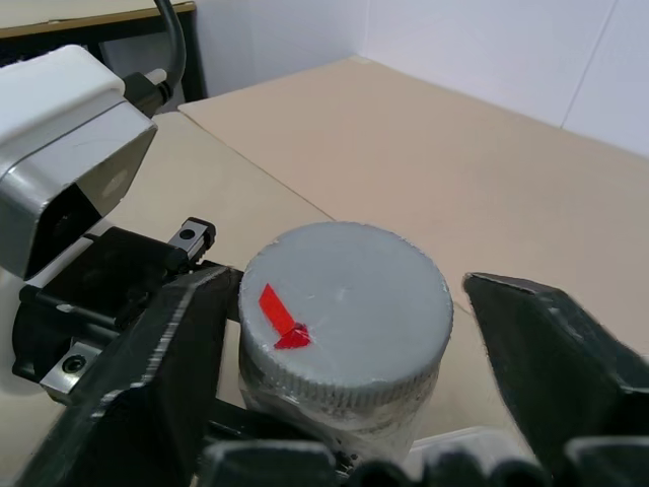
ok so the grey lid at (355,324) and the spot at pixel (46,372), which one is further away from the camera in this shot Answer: the spot at pixel (46,372)
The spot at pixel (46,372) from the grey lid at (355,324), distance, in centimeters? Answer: 9.9 centimetres
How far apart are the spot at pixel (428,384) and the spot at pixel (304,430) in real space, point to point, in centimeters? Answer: 2.9 centimetres
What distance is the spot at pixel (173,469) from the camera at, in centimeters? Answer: 6.4 centimetres
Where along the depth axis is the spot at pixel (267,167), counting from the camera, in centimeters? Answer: 46.9 centimetres
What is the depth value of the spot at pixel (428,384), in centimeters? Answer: 8.7 centimetres
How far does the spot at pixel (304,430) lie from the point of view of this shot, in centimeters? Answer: 8.8 centimetres
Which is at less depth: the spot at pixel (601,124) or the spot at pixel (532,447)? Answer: the spot at pixel (532,447)
